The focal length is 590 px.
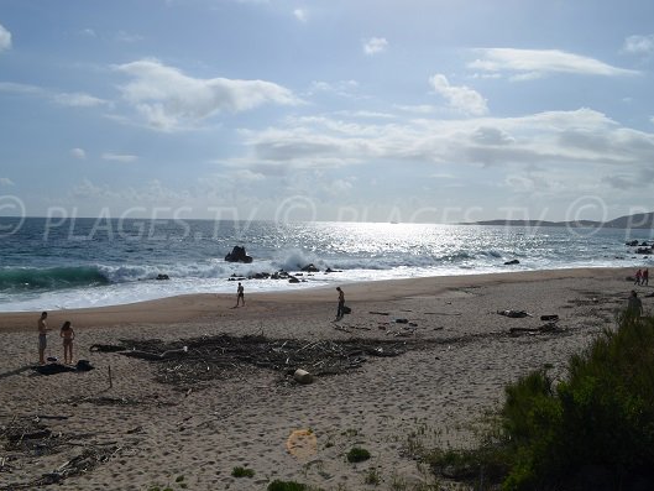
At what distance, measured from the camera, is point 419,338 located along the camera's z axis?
1888cm

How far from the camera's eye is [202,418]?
1124 centimetres

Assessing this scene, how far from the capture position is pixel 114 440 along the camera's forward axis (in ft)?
32.5

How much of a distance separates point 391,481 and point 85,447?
5.16 m

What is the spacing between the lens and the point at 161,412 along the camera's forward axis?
38.4ft

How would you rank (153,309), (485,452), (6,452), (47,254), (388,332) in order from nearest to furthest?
(485,452) → (6,452) → (388,332) → (153,309) → (47,254)

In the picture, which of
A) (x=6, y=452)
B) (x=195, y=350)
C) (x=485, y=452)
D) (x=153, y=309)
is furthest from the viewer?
(x=153, y=309)

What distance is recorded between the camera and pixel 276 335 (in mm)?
19168

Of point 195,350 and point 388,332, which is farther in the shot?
point 388,332

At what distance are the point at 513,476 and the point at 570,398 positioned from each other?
1.00m

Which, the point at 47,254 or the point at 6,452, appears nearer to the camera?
the point at 6,452

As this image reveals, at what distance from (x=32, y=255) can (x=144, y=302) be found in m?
33.0

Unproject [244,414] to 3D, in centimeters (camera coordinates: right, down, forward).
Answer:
(-159, 324, 1135)

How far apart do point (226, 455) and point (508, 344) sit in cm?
1060

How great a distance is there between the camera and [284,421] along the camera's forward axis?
422 inches

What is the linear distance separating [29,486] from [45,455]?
4.28ft

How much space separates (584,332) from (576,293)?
15236mm

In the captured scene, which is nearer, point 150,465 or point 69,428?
point 150,465

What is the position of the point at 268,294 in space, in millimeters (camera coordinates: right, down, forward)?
(-3262, 2780, 33274)

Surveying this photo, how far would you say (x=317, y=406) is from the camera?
38.1ft

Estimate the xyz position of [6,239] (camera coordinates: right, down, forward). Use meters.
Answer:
(-41.52, -0.79, 77.12)

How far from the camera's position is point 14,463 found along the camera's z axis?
8.89 metres

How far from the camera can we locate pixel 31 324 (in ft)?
73.1
